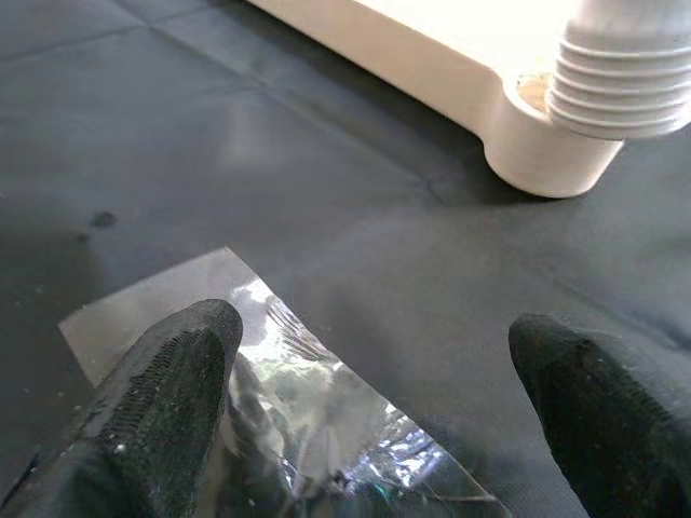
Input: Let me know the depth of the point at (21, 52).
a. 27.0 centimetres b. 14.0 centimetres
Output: a
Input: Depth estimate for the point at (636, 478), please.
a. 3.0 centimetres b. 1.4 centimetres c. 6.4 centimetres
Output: c
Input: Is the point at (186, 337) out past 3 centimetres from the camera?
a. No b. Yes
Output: b
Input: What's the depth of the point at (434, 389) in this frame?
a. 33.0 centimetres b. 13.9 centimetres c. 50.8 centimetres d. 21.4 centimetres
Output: b
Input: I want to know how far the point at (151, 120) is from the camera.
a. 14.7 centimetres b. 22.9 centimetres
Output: b
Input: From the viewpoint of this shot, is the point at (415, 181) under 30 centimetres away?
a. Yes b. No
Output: a
